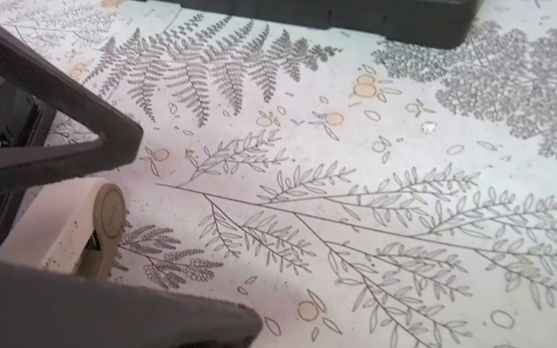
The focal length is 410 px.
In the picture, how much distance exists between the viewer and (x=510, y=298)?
0.155 m

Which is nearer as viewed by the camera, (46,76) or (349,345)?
(46,76)

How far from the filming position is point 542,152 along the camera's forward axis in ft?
0.640

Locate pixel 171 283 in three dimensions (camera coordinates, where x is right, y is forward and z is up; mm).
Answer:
(-45, 160, -43)

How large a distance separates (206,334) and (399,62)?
19.7 cm

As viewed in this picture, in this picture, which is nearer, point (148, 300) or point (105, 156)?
point (148, 300)

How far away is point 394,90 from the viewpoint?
22.6 centimetres

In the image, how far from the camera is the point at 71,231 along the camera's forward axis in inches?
5.50

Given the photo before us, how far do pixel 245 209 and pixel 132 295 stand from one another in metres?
0.121

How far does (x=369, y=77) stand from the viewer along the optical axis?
23.4 cm

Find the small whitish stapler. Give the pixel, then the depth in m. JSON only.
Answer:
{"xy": [70, 240], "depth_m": 0.139}

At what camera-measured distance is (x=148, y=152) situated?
0.209 meters

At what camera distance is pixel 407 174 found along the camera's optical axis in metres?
0.191

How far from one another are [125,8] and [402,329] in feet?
0.919

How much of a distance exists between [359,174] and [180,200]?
82 mm

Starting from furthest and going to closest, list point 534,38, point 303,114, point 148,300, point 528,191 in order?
point 534,38 > point 303,114 > point 528,191 > point 148,300

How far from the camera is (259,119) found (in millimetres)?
219

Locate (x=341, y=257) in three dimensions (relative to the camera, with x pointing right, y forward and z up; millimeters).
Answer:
(23, 166, -31)
